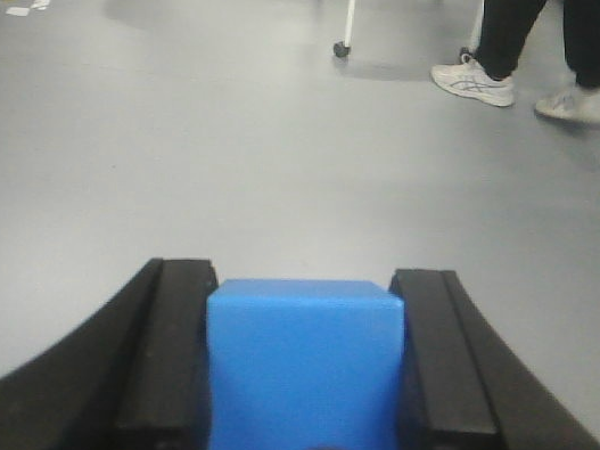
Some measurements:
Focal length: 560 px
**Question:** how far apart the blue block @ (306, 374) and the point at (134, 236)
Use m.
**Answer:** 1.26 meters

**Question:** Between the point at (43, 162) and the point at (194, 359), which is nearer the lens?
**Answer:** the point at (194, 359)

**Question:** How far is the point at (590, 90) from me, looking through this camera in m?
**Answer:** 1.57 meters

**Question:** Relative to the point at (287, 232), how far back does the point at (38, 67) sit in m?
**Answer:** 0.24 meters

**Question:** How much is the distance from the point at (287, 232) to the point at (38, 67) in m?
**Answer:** 0.91 meters

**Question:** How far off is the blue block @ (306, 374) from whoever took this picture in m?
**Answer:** 0.10 meters

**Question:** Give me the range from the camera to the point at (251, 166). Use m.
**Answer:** 1.48 meters

